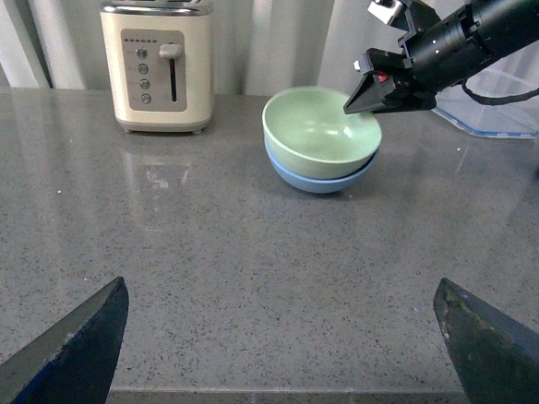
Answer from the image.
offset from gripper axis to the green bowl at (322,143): 0.095 m to the right, then 0.091 m down
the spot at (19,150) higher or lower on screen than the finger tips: higher
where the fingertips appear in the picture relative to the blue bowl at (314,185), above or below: below
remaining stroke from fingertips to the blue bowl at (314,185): 0.309 m
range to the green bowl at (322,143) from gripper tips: 0.406 m
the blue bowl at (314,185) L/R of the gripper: right
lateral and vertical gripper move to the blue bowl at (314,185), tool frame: 0.074 m to the right, then 0.116 m down
